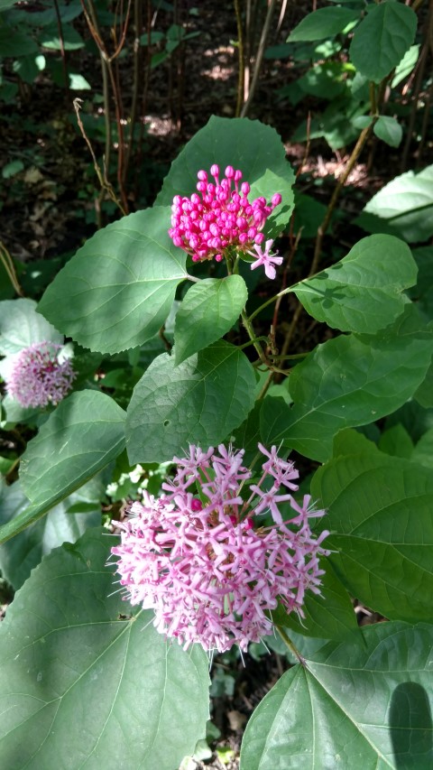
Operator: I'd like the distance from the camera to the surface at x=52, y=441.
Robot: I'd say 52.2 centimetres.
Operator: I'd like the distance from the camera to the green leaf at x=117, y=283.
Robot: I'd say 46.5 centimetres.
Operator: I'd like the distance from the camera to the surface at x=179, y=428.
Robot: I'd say 41.9 centimetres.
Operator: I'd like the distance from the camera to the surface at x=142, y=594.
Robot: I'd say 40.7 centimetres.
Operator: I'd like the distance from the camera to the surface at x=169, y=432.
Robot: I'd say 41.8 centimetres.
